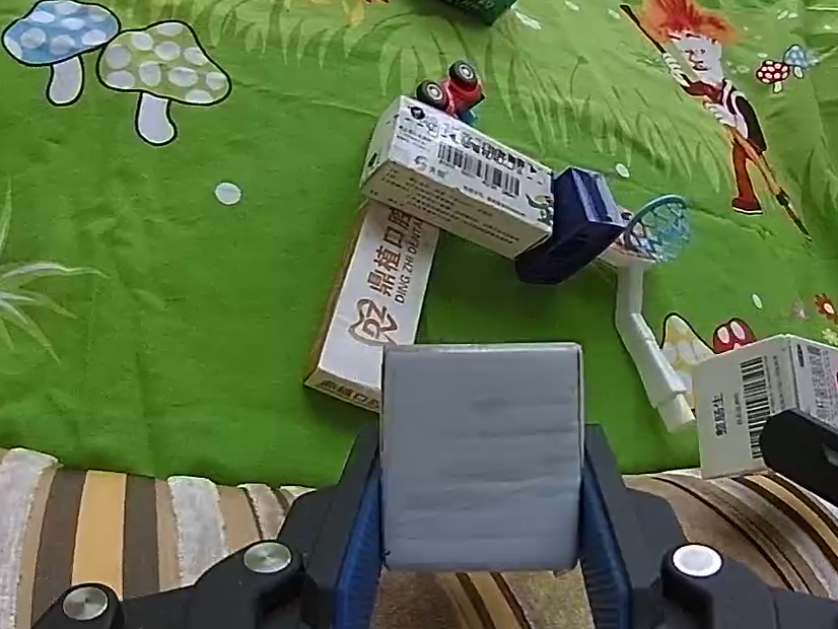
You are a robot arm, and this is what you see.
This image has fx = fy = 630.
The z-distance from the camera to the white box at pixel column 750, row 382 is 7.3 inches.
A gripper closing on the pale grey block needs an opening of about 1.3 inches.
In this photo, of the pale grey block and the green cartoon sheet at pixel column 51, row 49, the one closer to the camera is the pale grey block.
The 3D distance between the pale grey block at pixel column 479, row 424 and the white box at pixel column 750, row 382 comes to 4.7 inches.
